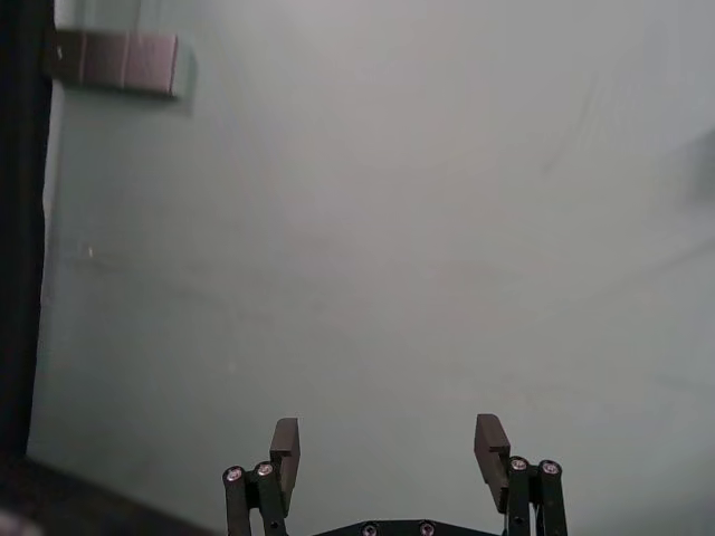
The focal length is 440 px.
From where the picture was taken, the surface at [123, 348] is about 801 millimeters away.
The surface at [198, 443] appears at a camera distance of 775 millimeters.
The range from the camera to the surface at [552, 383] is 628 millimeters.
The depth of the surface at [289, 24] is 684 millimeters.
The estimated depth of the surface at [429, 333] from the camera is 666 millimeters.
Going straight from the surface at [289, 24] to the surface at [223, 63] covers 126 millimeters.
